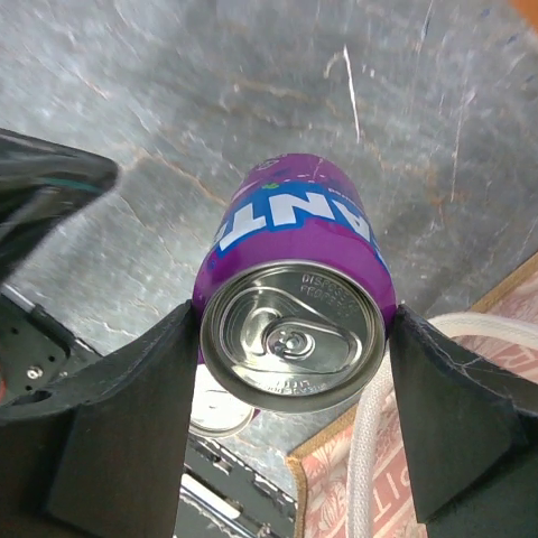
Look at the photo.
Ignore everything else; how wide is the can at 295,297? 6.0 cm
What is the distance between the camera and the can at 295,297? 12.3 cm
